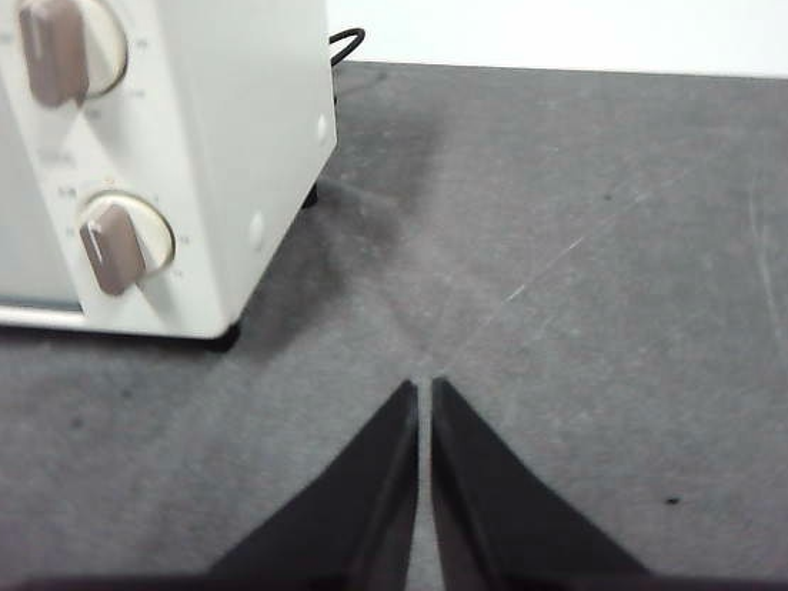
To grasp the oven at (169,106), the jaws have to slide left.
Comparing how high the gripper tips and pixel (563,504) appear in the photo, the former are higher.
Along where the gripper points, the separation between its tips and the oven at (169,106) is 121 millimetres.
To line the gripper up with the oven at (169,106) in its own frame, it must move 37 millimetres up.
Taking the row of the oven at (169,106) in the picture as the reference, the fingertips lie below it.
